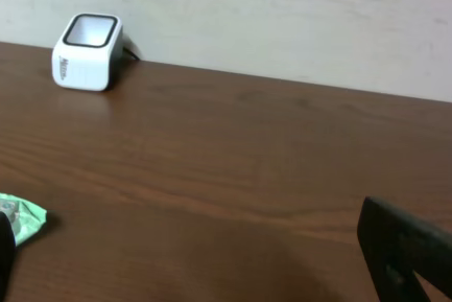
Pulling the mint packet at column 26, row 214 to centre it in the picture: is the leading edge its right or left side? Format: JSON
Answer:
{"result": "right"}
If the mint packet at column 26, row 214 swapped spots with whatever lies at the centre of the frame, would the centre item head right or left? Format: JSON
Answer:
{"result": "left"}
